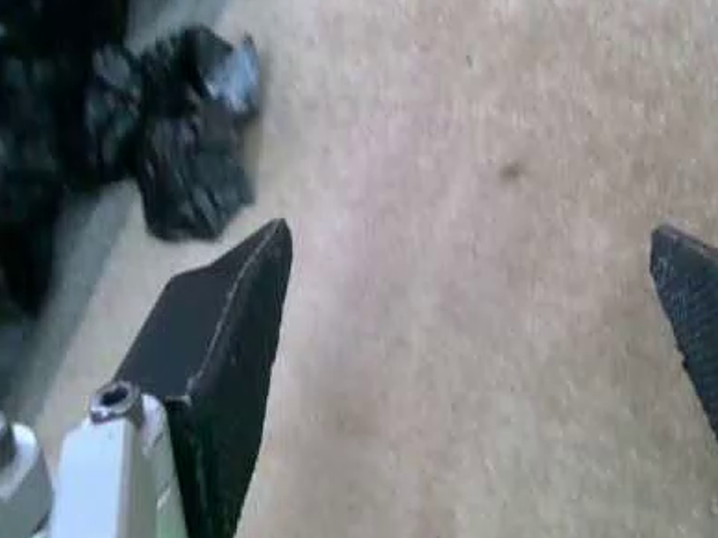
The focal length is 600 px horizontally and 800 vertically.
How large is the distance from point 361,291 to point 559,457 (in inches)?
7.20

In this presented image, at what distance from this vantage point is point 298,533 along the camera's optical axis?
44.2cm

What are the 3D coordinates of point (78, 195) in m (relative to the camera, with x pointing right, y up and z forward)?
(-0.283, 0.057, 0.625)

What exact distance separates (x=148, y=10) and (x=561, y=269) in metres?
0.54

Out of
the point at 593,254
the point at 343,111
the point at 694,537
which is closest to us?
the point at 694,537

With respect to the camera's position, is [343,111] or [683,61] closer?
[683,61]

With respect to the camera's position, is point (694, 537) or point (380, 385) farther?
point (380, 385)

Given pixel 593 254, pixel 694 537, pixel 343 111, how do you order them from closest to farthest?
pixel 694 537 → pixel 593 254 → pixel 343 111

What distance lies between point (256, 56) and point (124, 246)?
0.629 ft

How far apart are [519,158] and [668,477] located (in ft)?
0.69

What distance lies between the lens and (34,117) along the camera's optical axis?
1.897 feet

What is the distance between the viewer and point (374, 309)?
0.48m

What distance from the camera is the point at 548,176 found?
45.6 cm

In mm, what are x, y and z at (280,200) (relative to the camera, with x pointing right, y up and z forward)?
(-72, 47, 557)

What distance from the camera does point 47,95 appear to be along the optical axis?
23.29 inches

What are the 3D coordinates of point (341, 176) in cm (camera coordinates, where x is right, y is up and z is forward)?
(-1.6, 6.2, 53.7)

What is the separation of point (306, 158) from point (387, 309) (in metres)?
0.15

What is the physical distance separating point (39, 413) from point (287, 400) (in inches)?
10.12

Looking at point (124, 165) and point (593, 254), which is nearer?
point (593, 254)

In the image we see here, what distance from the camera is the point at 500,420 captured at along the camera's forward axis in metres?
0.41

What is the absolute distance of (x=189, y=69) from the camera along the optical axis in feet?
1.97

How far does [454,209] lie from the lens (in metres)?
0.48

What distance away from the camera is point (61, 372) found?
58.4cm
